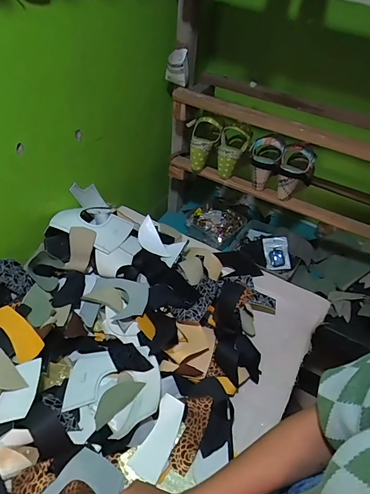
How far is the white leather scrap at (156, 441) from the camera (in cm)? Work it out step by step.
Edge pixels: (180, 400), (139, 479)
Actual size across the view ≈ 14.7 cm
Apparent size = √((180 - 139)² + (479 - 400)²) = 89 px
Focal length ≈ 350 px
Depth = focal length · actual size / apparent size = 350 · 14.7 / 89 = 57.8 cm
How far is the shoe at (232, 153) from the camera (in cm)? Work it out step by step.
Edge pixels: (239, 126), (222, 179)
Actual size across the view ≈ 14.9 cm
Apparent size = √((239 - 222)² + (179 - 126)²) = 56 px
Depth = focal length · actual size / apparent size = 350 · 14.9 / 56 = 93.1 cm
